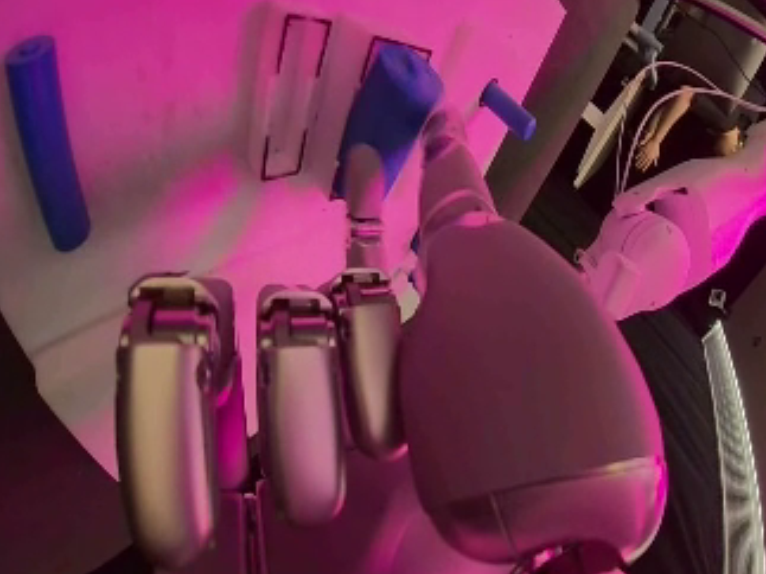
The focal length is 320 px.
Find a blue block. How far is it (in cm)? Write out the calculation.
Position in the image: (387, 112)
Edges: (354, 106), (421, 129)
Size in the image = √((421 - 354)² + (129 - 106)²) = 71 px
True size ≈ 2.9 cm
Distance = focal length · true size / size in the image = 320 · 2.9 / 71 = 13.1 cm
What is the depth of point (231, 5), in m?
0.083
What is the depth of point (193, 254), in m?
0.126
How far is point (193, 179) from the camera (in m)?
0.107
